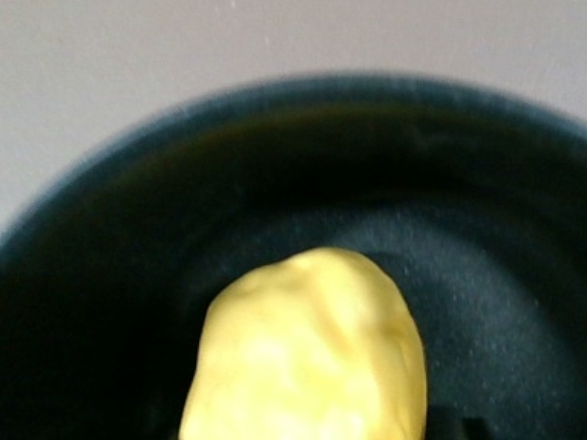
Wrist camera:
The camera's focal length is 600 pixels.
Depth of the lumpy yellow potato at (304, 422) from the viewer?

Looks like 12.5 centimeters.

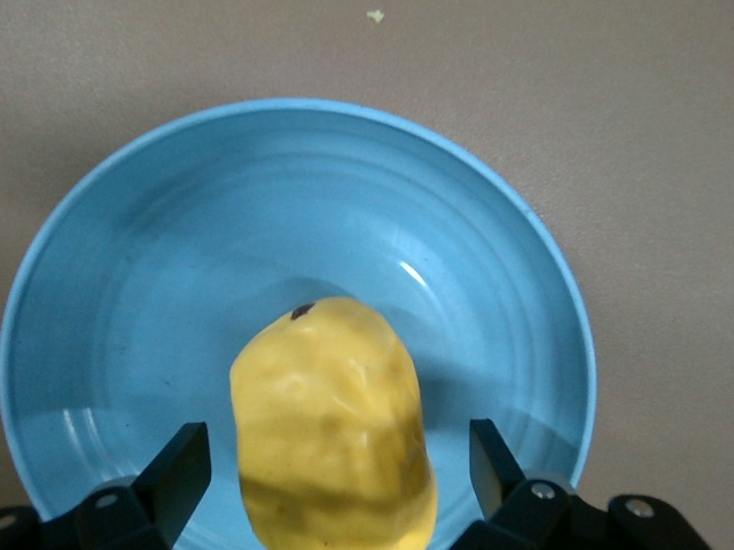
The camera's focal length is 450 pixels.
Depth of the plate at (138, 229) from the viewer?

Looks like 14.8 centimeters.

